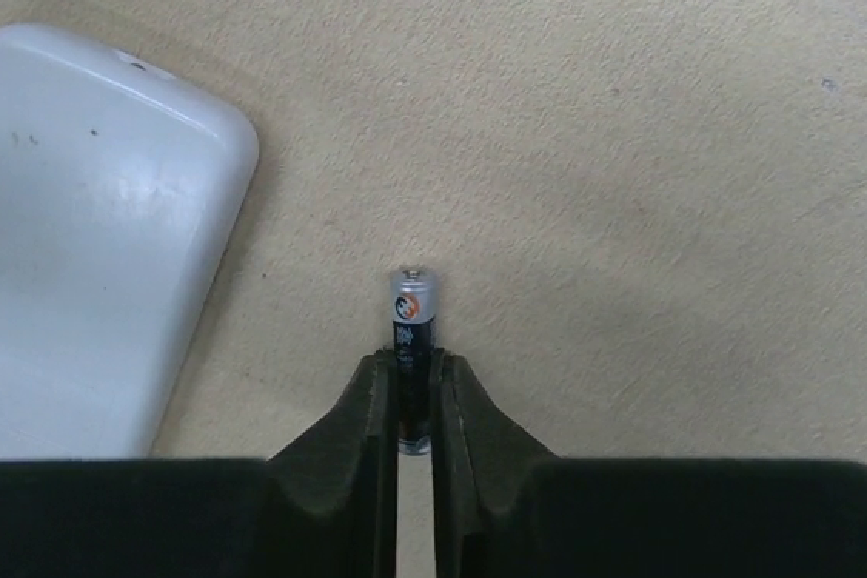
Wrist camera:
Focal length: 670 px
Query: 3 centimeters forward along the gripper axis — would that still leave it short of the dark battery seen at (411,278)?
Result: No.
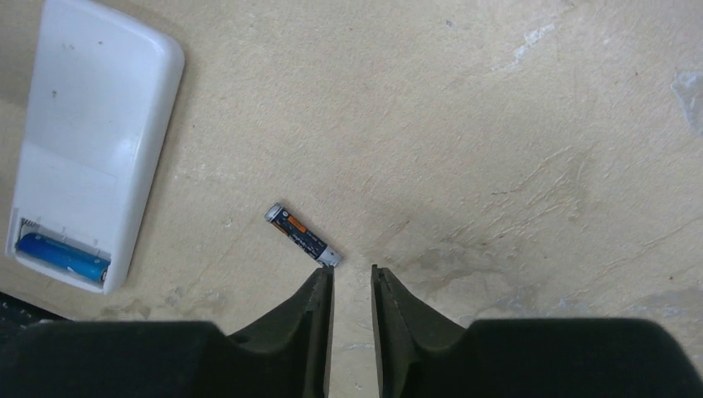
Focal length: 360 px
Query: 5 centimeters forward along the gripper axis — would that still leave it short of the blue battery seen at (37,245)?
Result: No.
